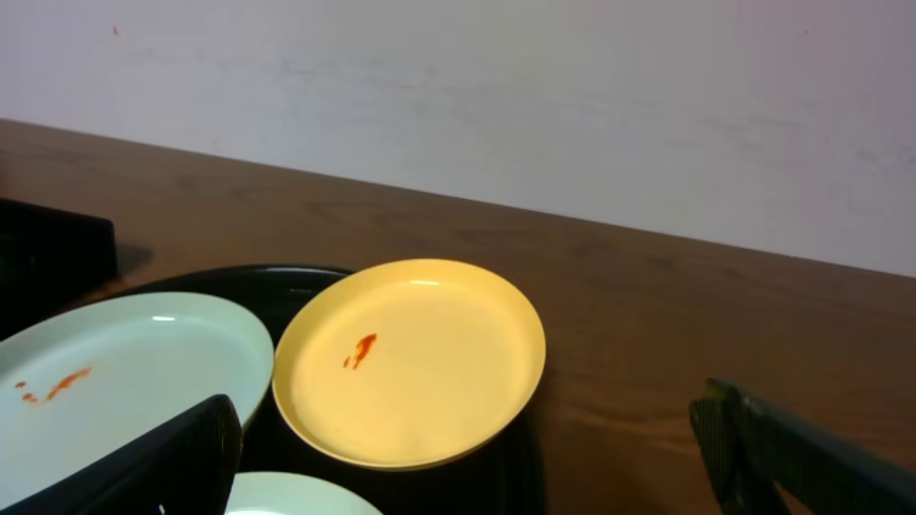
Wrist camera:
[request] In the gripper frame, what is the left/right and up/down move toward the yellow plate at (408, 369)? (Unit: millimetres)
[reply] 33 mm left; 135 mm down
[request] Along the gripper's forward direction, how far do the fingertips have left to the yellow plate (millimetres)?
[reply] ~188 mm
